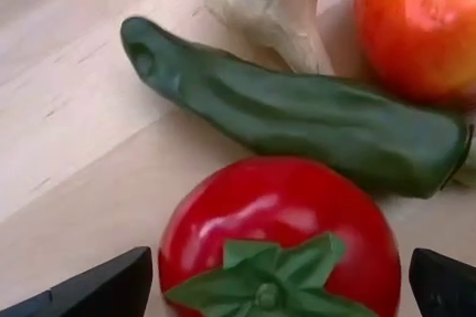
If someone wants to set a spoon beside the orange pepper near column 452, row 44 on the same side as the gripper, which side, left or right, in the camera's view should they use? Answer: left
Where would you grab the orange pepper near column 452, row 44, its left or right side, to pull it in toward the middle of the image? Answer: left
